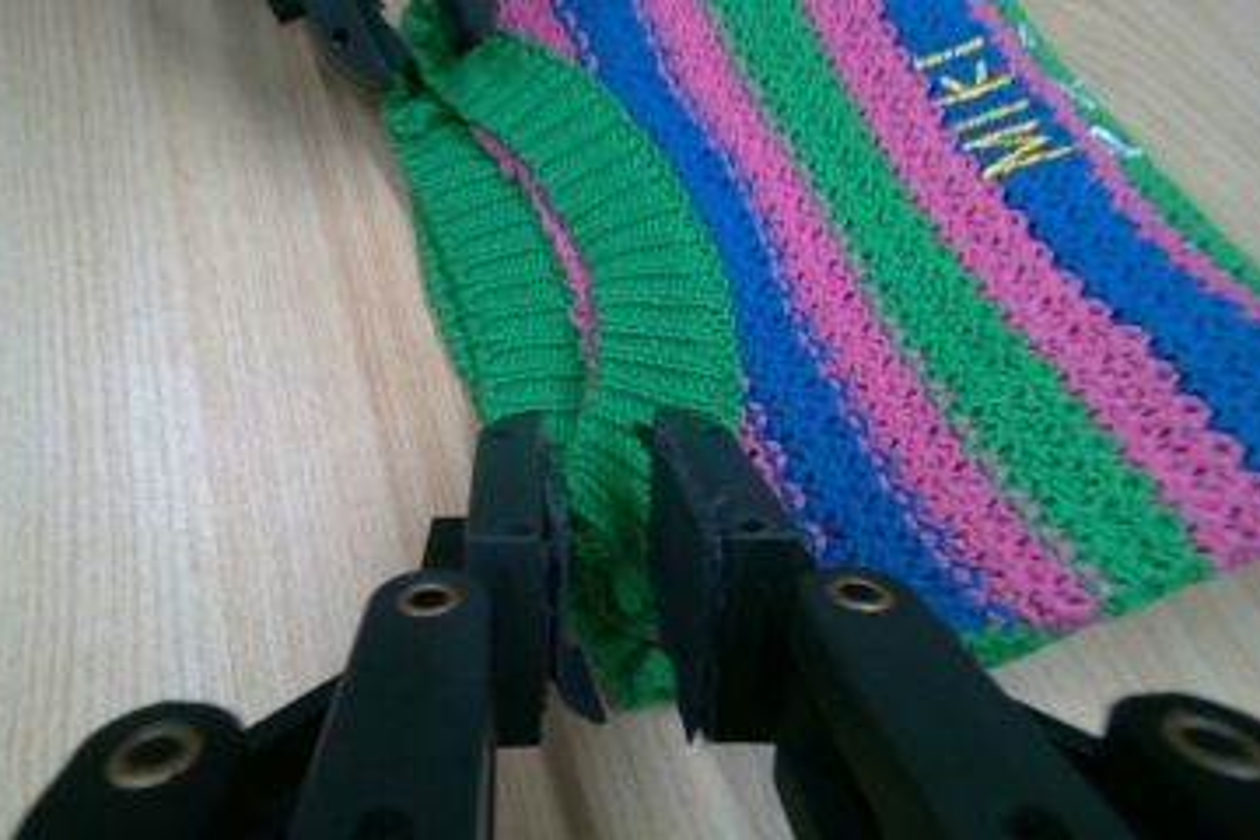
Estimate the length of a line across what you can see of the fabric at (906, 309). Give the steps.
Physical size ~ 11.4 cm
Edges: (456, 361), (1256, 269)
Size in pixels = sqrt((1256 - 456)**2 + (361 - 269)**2) = 805 px
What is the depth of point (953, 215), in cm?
12.0
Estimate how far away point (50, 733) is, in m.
0.106
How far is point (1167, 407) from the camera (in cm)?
9.6
